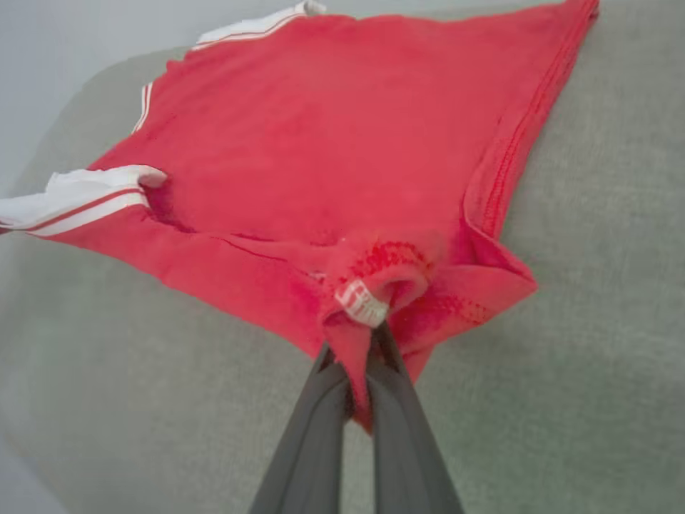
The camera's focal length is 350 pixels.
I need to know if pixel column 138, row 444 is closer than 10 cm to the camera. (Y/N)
N.

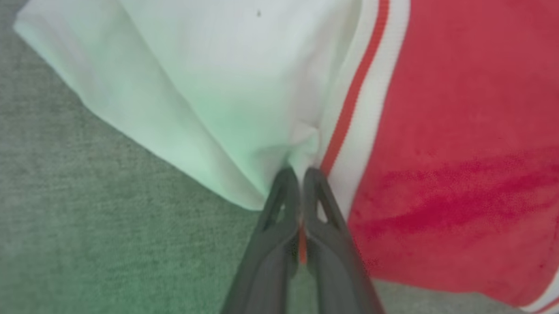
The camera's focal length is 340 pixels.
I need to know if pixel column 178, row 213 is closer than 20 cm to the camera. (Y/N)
Y.

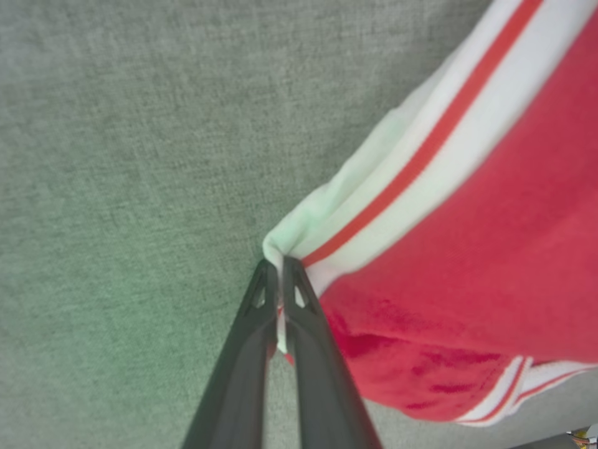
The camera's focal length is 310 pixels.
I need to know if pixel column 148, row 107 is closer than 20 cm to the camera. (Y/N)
Y.

